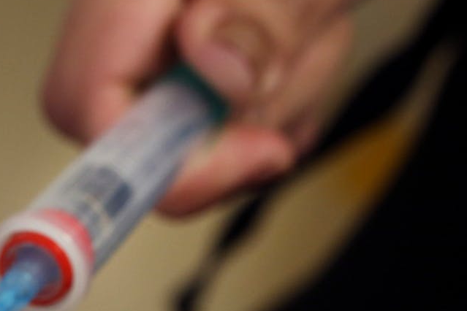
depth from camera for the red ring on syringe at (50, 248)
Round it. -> I'd say 15 centimeters.
